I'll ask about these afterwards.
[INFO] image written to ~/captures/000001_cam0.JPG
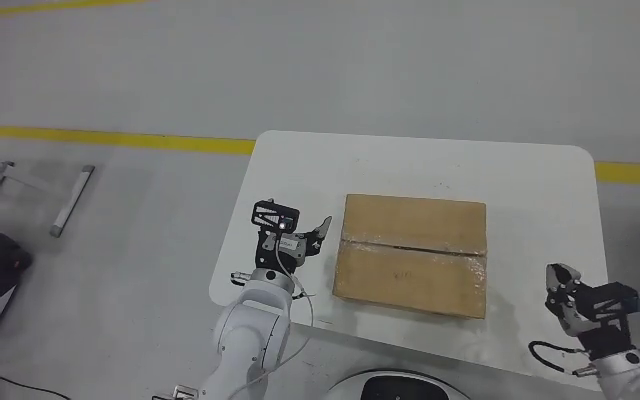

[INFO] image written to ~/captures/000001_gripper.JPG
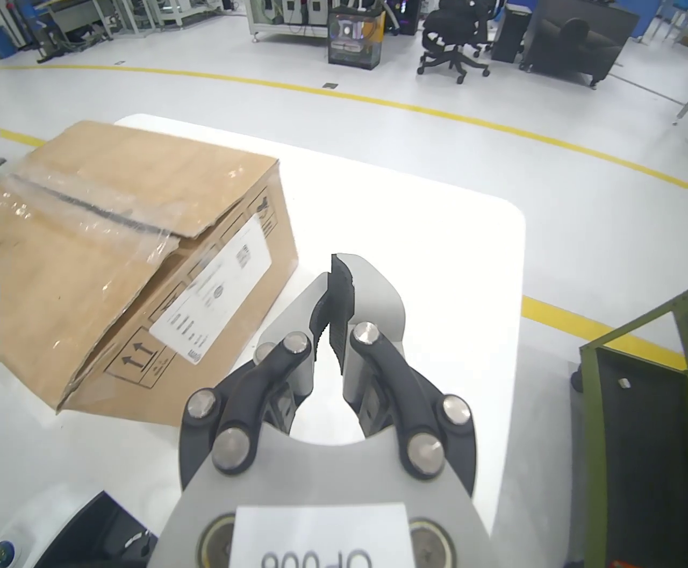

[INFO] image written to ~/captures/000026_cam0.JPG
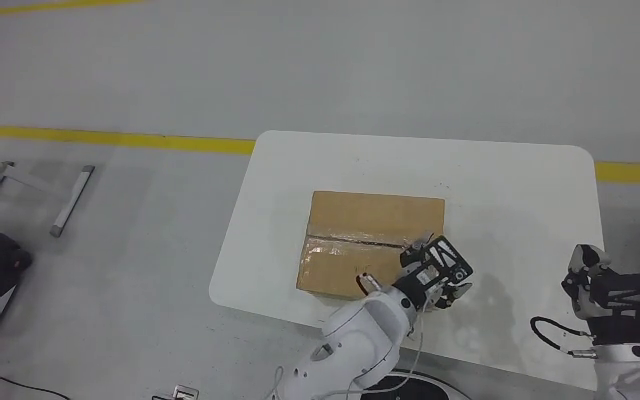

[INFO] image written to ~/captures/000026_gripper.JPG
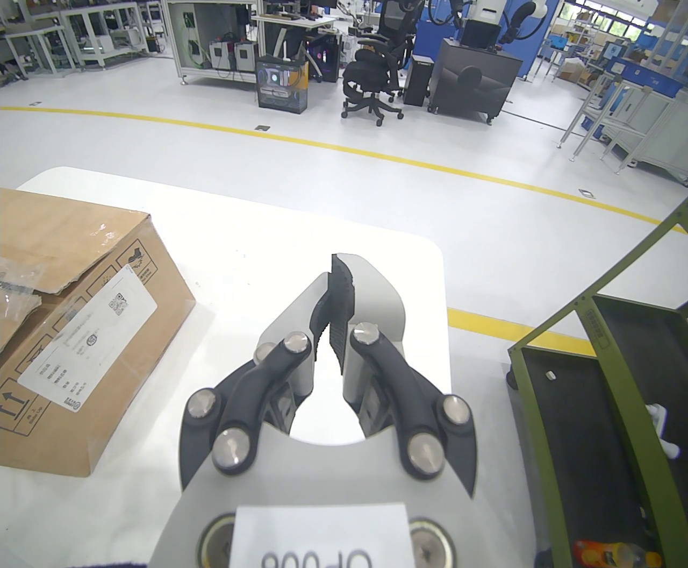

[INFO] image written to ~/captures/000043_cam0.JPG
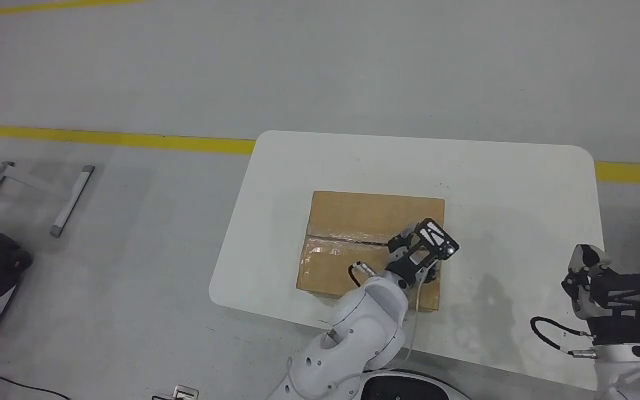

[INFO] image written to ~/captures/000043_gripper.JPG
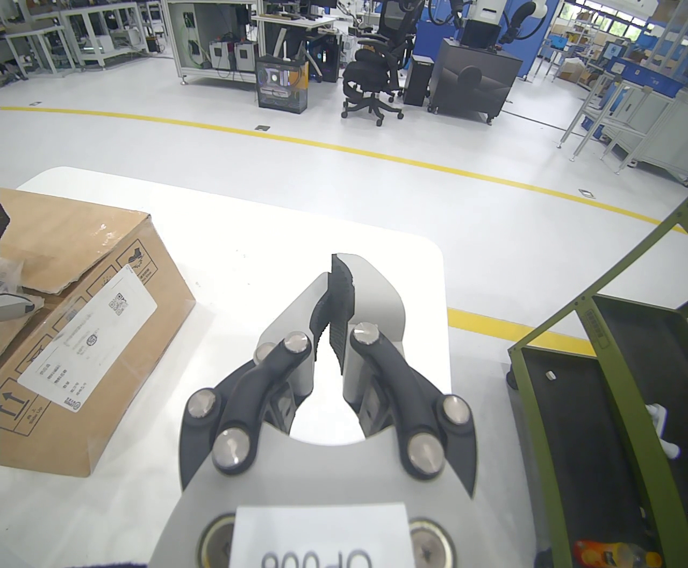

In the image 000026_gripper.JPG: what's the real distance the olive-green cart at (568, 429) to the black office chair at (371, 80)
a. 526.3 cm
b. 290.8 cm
b
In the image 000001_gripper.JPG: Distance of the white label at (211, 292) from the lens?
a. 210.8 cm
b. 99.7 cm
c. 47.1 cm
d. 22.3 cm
d
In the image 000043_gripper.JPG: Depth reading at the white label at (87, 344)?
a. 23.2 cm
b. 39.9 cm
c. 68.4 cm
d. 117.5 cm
a
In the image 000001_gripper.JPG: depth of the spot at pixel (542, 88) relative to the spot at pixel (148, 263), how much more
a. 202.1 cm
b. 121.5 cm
a
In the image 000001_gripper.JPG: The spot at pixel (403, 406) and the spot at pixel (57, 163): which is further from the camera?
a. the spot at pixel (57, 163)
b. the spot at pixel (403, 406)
a
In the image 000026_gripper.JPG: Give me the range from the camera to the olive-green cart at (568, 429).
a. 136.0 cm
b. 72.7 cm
b
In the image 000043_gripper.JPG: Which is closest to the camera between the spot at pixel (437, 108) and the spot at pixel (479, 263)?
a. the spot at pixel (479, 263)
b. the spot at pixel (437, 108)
a
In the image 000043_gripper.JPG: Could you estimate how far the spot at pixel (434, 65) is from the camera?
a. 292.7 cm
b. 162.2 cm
a
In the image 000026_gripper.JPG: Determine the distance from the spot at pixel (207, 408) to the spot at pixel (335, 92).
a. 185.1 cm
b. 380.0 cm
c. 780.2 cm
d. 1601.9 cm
b
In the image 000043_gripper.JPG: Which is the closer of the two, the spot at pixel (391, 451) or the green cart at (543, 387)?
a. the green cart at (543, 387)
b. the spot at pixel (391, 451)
b
